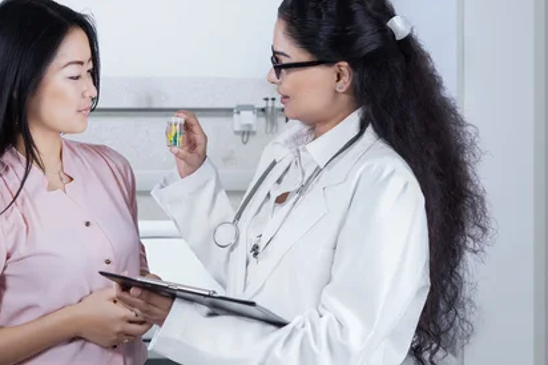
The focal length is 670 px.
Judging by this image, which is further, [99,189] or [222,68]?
[222,68]

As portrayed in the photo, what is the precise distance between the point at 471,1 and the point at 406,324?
1.31 m

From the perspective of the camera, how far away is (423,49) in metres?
1.46

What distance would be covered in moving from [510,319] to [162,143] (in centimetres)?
342

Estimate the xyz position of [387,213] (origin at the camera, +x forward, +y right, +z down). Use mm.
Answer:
(1218, 203, 56)

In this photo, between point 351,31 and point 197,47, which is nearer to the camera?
point 351,31

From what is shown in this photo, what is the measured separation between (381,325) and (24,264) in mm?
719

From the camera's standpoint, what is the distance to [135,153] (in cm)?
505

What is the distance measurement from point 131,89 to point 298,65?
3761mm

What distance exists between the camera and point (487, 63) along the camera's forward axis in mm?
2171

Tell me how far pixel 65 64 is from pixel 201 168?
466 mm

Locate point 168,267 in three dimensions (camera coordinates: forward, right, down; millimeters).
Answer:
(3437, -545, 435)

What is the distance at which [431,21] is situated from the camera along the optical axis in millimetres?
3967

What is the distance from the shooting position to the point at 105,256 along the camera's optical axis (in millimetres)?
1423

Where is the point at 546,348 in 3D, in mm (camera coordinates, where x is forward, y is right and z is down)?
(1645, 647, 394)

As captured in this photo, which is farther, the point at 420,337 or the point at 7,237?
the point at 420,337

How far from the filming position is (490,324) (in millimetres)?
2167

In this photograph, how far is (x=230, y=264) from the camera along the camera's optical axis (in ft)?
4.92

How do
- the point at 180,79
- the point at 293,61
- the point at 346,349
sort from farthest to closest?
the point at 180,79
the point at 293,61
the point at 346,349

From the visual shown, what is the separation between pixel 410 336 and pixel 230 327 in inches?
14.7

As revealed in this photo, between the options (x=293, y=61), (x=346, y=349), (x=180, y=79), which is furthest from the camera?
(x=180, y=79)

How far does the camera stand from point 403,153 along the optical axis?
4.45 feet

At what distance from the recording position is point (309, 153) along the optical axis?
146 centimetres
